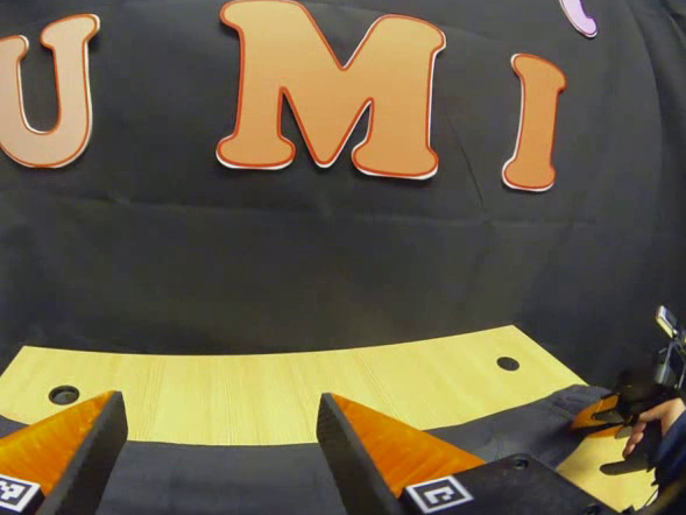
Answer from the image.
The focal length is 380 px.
- Less than 17 cm from the camera: is that where the surface at (80, 20) is?
A: No
B: Yes
- A
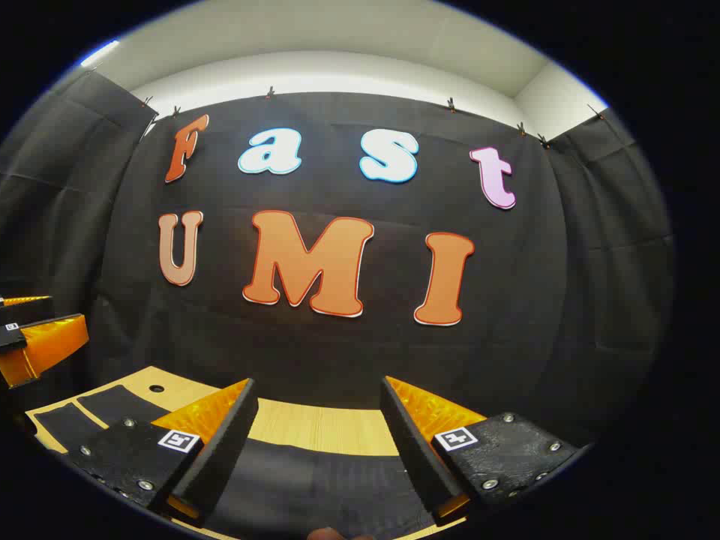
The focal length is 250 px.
- Less than 40 cm from the camera: is that where the surface at (124, 186) is?
A: No
B: Yes
- A
